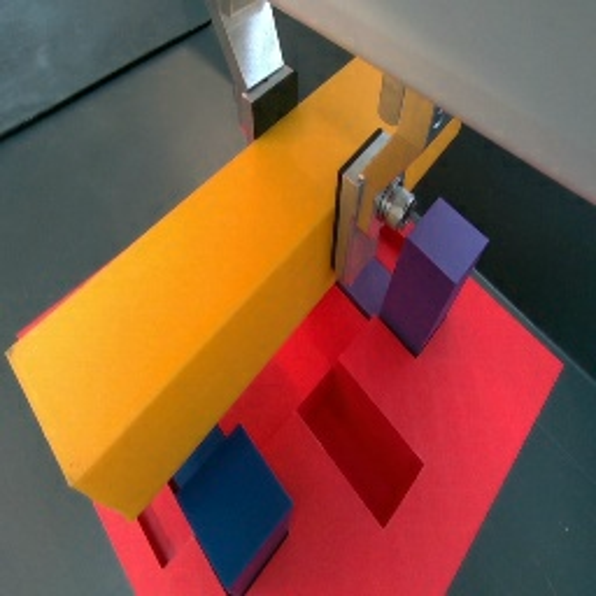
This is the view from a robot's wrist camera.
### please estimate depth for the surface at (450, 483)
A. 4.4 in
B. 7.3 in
B

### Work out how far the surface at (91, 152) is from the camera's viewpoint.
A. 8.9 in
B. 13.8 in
B

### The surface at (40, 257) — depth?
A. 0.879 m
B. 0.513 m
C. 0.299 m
C

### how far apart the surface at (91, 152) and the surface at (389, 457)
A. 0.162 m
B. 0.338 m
B

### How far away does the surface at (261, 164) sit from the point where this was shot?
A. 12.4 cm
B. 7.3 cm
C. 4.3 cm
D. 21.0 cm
A

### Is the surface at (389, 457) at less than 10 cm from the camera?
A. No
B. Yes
A

